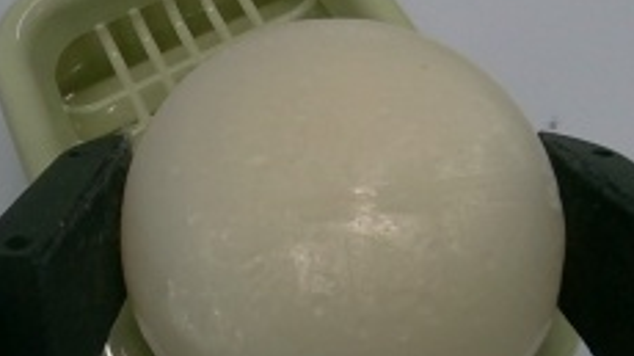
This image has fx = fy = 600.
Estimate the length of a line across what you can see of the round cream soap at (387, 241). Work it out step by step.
True span ≈ 5.8 cm
Edge pixels: (125, 241), (560, 241)
Span in pixels = 560 − 125 = 435 px
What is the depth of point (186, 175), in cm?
7.8
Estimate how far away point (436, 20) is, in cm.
16.5
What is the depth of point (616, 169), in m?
0.084
